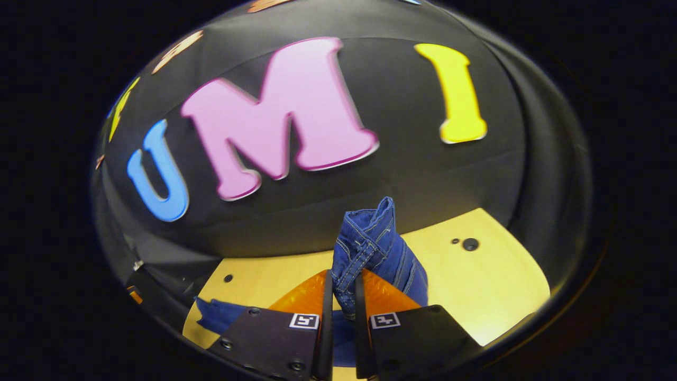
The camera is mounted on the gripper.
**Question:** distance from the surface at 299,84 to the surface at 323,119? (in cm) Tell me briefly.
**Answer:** ~10.1 centimetres

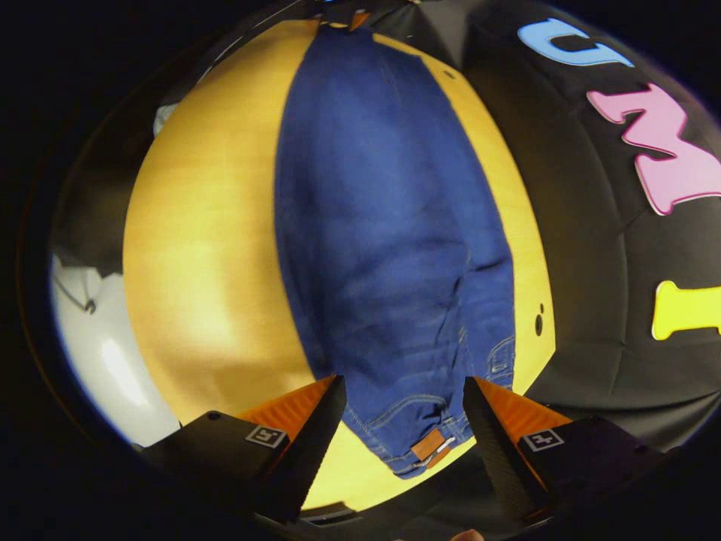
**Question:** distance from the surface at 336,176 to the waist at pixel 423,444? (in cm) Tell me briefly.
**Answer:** ~30.4 centimetres

